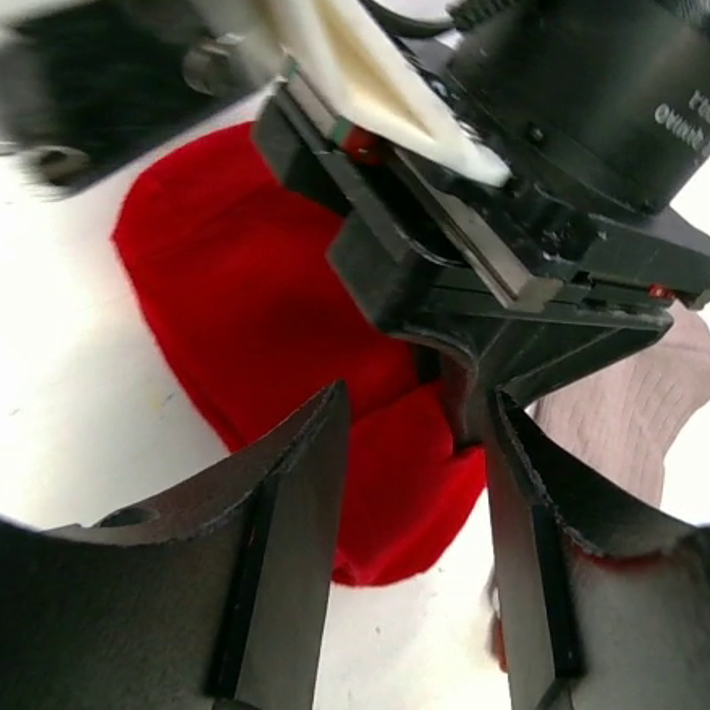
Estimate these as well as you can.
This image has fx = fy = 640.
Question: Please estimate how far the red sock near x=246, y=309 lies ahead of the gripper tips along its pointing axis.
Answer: 4.2 cm.

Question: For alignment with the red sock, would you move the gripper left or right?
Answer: Left.

